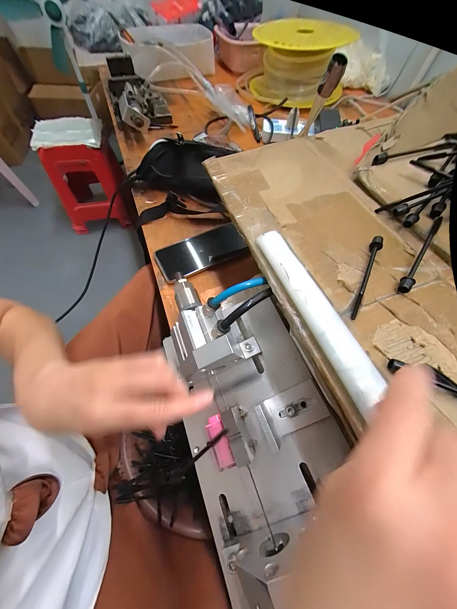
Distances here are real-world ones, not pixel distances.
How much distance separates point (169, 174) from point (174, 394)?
447 mm

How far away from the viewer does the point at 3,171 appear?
142.6 cm

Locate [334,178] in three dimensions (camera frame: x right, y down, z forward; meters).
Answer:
(0.137, -0.163, 0.281)

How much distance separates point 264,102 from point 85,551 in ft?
3.50

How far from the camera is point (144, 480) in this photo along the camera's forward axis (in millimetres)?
372

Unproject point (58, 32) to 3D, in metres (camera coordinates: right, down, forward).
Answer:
(-1.005, -1.612, 1.284)

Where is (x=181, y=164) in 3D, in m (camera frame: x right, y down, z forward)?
(-0.092, -0.277, 0.429)

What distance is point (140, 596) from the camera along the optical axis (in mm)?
279

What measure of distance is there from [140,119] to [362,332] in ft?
2.20

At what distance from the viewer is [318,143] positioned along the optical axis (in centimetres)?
33.1

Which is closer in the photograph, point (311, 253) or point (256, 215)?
point (311, 253)

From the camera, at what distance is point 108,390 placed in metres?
0.16

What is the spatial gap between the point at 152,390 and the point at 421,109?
1.402 feet

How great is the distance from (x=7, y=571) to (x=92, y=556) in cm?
10.1

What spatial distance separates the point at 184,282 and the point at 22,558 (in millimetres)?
331

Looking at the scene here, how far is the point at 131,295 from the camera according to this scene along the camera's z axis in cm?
44.4

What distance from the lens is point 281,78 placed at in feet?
2.17

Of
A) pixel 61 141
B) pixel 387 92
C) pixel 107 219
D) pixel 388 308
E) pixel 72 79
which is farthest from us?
pixel 72 79

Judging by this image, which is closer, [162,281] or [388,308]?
[388,308]

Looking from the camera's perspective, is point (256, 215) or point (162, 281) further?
point (162, 281)

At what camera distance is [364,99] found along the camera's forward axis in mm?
724

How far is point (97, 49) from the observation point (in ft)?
2.97

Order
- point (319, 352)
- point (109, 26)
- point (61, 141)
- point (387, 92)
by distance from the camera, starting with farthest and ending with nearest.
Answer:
point (61, 141) > point (109, 26) > point (387, 92) > point (319, 352)
